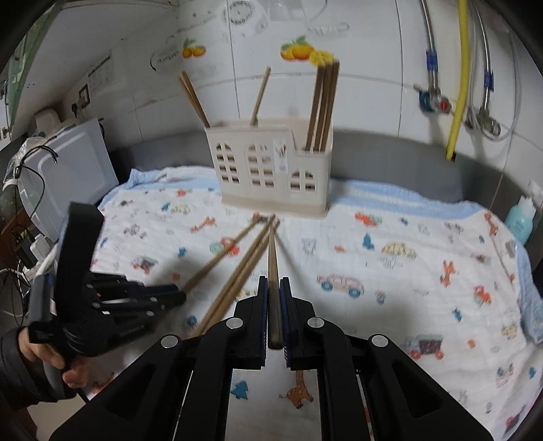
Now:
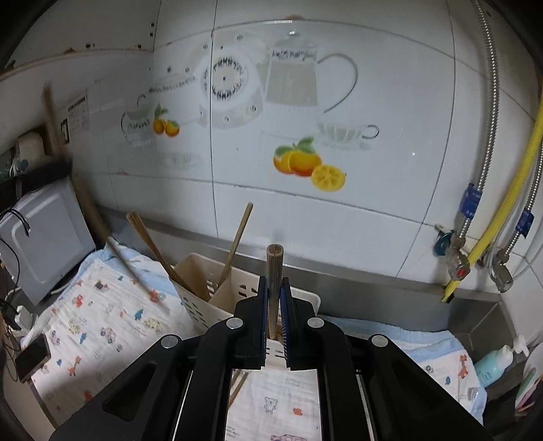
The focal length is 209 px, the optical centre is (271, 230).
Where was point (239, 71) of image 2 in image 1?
[248, 7]
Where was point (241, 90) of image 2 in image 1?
[251, 17]
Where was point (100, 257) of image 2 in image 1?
[124, 187]
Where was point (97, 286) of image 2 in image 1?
[121, 204]
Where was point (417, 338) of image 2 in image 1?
[438, 205]
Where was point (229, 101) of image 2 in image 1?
[244, 24]
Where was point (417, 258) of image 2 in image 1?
[410, 116]
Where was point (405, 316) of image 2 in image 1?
[419, 178]
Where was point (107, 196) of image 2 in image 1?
[132, 132]
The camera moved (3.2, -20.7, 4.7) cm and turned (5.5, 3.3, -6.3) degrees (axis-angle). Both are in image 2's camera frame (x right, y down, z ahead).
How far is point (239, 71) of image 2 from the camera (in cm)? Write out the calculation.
In image 1: (248, 7)
Lens distortion: too large to triangulate
Depth by eye ≈ 21.7 cm
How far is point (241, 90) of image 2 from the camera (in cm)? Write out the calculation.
In image 1: (251, 17)
Lens distortion: too large to triangulate
Depth by eye ≈ 23.1 cm
